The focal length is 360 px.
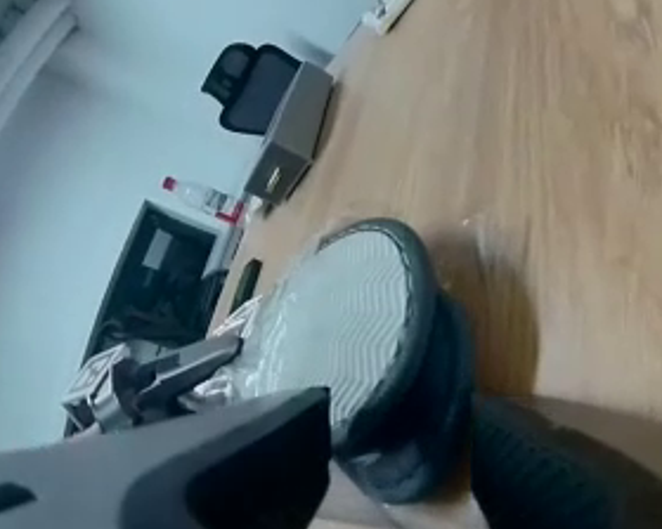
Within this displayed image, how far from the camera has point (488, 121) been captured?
0.504 feet

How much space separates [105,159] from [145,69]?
76.2 centimetres

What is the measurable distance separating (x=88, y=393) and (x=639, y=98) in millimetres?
414

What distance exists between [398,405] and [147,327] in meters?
3.04

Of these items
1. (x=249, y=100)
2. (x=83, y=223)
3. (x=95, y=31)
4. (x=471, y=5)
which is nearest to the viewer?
(x=471, y=5)

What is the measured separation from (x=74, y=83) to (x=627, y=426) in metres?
3.61

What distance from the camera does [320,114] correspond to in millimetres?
531

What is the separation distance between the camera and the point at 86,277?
258.6cm

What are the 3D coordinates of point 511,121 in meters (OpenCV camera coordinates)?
(0.079, -0.063, 0.137)

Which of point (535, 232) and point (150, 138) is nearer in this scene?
point (535, 232)

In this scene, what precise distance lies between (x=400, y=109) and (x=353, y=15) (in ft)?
5.20

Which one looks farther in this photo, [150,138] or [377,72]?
[150,138]

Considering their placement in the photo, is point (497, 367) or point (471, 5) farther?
point (471, 5)

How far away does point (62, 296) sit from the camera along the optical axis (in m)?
2.52

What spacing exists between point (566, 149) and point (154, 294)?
3221 mm

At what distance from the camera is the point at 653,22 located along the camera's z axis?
76mm

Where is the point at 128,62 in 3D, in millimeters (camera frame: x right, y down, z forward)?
(-1559, -1447, 2304)

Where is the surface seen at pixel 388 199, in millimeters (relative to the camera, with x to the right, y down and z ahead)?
(37, -42, 226)

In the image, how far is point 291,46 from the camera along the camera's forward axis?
5.802ft

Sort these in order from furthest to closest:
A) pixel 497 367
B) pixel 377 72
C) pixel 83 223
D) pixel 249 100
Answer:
pixel 83 223 → pixel 249 100 → pixel 377 72 → pixel 497 367

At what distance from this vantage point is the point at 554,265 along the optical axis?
0.10m

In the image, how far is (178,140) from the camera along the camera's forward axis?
9.011 feet

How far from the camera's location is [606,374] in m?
0.07
